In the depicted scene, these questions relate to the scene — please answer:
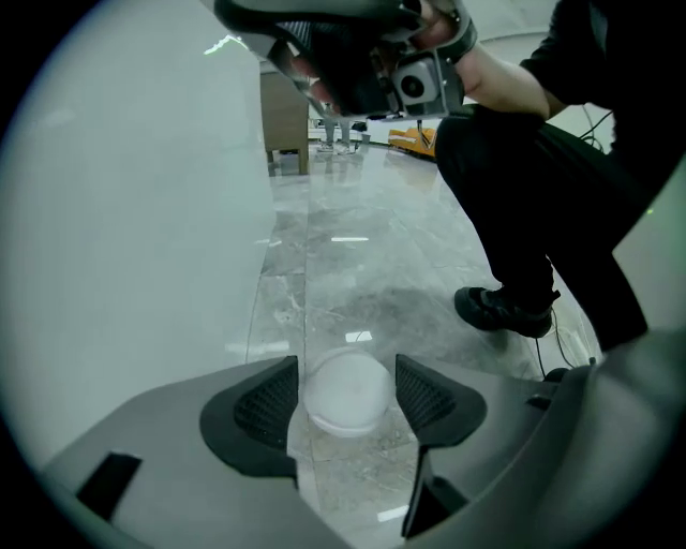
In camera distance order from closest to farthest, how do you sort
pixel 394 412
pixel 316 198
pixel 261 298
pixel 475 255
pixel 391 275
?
pixel 394 412
pixel 261 298
pixel 391 275
pixel 475 255
pixel 316 198

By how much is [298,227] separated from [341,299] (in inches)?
14.49

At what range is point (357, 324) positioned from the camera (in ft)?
1.203

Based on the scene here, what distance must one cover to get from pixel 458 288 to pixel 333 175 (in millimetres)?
1172

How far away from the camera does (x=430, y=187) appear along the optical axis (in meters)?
1.176

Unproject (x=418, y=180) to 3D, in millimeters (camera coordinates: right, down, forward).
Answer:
(656, -869, 1272)

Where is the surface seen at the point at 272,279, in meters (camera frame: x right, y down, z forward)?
(-0.210, 0.009, 0.438)

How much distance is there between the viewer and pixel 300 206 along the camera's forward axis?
2.423 ft

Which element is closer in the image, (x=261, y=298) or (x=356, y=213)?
(x=261, y=298)

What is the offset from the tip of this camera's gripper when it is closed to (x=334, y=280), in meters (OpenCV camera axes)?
(-0.039, -0.042, 0.338)

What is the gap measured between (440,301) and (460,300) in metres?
0.060

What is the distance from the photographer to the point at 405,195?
3.124ft

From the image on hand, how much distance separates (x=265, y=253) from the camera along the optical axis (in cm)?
49.6

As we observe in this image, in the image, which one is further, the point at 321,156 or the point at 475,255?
the point at 321,156

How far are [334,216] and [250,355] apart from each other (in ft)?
1.978

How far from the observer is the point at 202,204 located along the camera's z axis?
0.188m

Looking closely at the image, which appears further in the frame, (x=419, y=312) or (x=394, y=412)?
(x=419, y=312)

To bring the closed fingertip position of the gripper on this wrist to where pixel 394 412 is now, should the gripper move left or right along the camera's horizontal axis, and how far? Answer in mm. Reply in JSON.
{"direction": "right", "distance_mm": 89}

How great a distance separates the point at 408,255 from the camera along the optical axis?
54.3cm

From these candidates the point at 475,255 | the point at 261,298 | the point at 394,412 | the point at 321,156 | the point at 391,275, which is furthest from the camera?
the point at 321,156

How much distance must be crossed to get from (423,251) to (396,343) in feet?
1.242

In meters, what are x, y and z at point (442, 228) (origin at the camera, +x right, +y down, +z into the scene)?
(0.463, -0.229, 0.699)

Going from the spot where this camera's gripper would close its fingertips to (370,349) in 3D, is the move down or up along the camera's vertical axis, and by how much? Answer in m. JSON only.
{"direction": "down", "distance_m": 0.104}

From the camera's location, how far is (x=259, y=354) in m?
0.306

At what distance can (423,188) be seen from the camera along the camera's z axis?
1.132m

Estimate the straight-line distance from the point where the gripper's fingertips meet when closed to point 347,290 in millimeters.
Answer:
320

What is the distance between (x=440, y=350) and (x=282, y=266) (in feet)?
1.586
